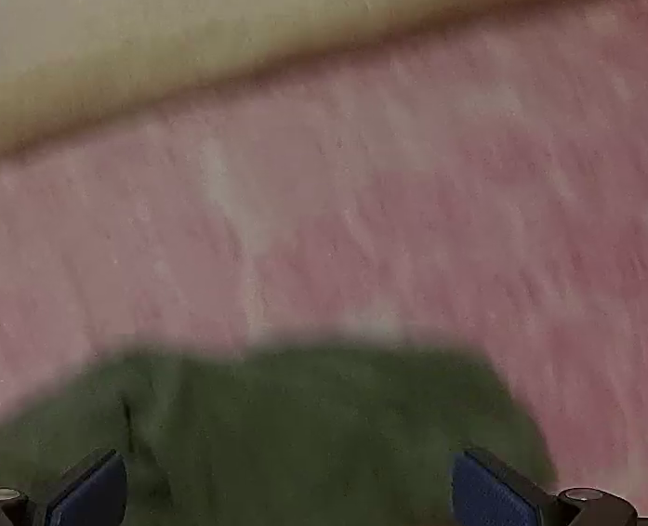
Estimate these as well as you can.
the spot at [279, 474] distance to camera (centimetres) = 47.6
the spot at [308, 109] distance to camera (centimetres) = 78.9
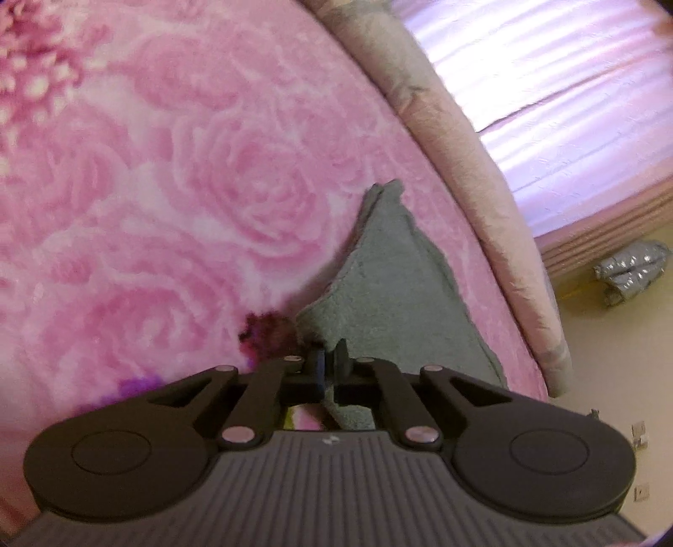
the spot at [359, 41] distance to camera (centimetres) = 50.3
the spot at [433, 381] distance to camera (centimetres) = 8.5
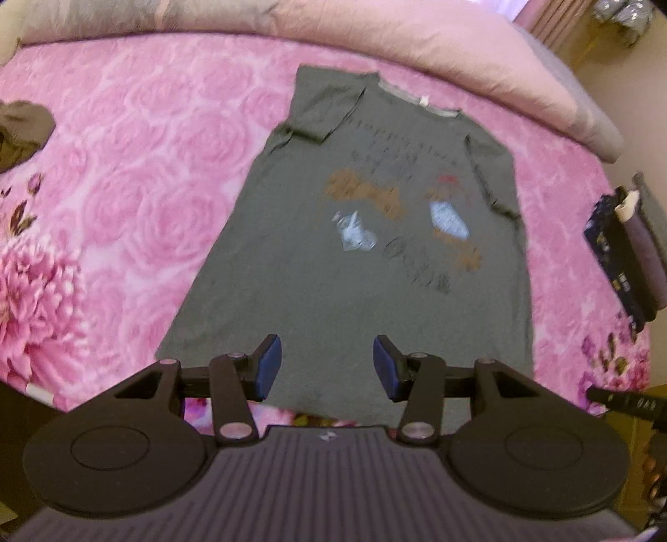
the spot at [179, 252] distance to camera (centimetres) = 33.7
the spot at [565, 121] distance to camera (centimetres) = 63.2
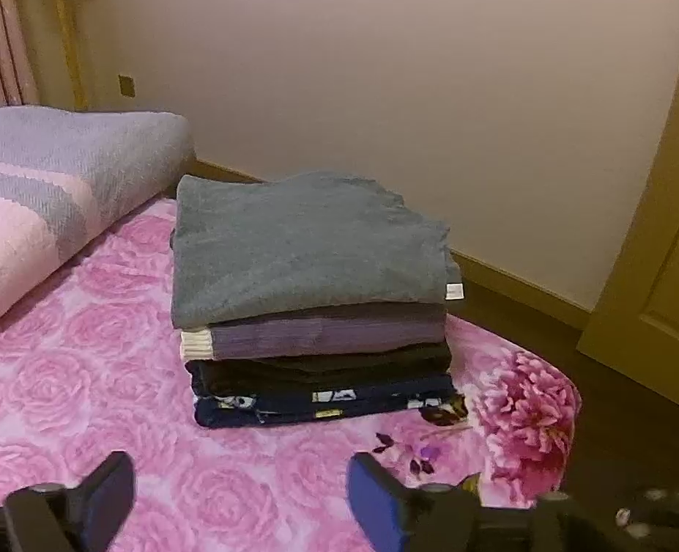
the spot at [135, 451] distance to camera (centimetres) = 58.9
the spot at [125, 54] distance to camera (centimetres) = 193.2
